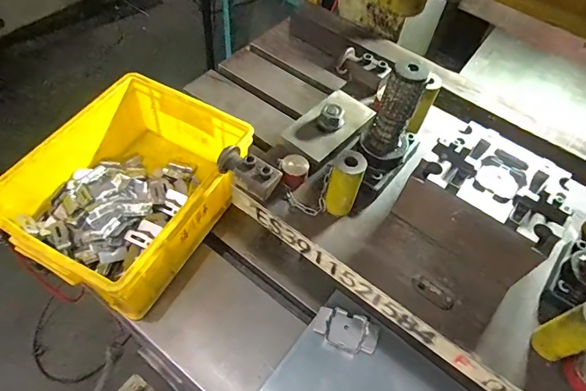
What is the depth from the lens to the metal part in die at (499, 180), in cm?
51.9
